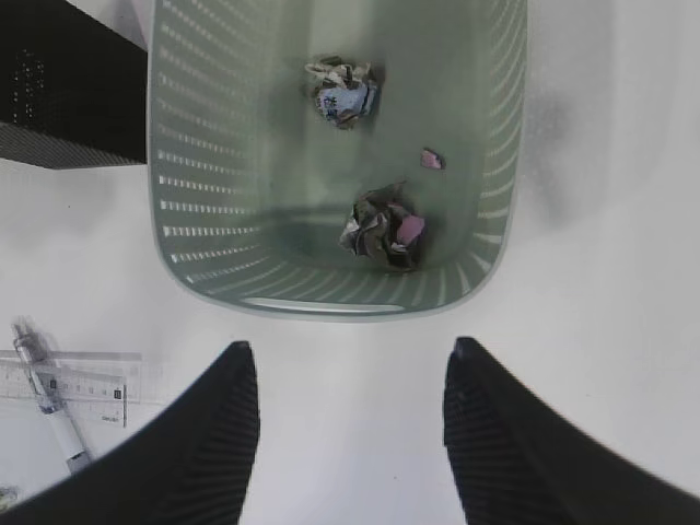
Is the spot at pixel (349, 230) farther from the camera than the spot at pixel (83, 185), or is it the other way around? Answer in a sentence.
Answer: Between the spot at pixel (349, 230) and the spot at pixel (83, 185), the object deeper in the scene is the spot at pixel (83, 185).
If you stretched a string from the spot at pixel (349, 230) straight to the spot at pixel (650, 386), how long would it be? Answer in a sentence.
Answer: The vector from the spot at pixel (349, 230) to the spot at pixel (650, 386) has a length of 16.7cm.
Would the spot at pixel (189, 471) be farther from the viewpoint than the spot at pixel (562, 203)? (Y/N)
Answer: N
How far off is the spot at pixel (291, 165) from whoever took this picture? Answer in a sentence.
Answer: The spot at pixel (291, 165) has a depth from the camera of 31.2cm.
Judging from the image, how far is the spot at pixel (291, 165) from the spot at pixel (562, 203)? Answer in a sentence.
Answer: The real-world distance between the spot at pixel (291, 165) and the spot at pixel (562, 203) is approximately 15.0cm.
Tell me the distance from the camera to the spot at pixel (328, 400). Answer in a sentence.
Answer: From the lens, the spot at pixel (328, 400) is about 30.4cm away.
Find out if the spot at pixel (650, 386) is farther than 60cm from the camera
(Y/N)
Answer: N
